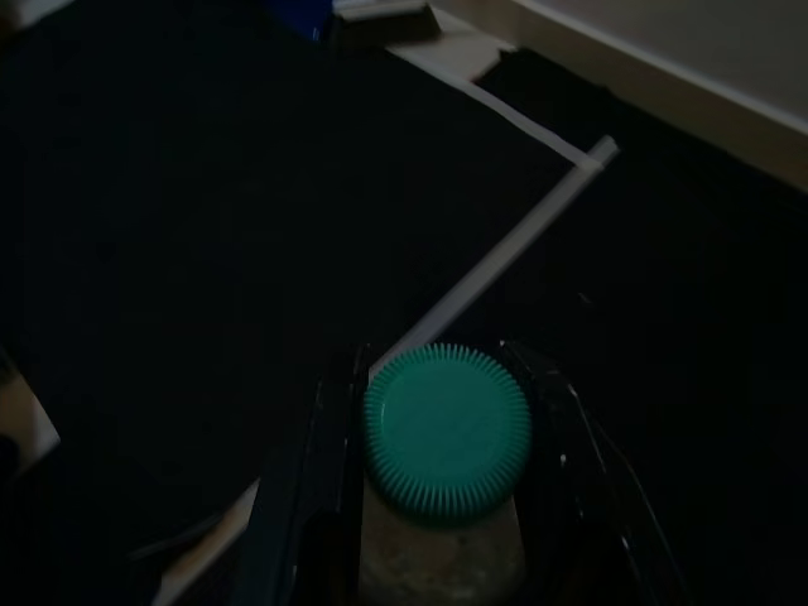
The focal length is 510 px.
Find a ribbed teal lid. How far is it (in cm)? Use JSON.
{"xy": [447, 417], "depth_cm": 8.1}
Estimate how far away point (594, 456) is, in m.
0.08
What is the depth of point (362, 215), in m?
0.96
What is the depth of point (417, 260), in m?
0.91
